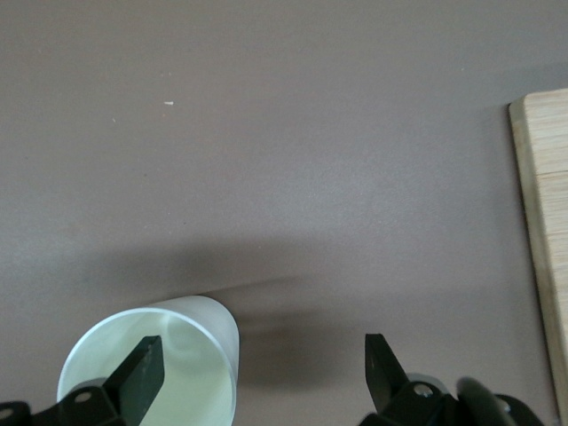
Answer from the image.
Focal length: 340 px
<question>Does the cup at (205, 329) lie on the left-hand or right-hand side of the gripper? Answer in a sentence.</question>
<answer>To bring the tool in line with the cup at (205, 329), nudge it left.</answer>
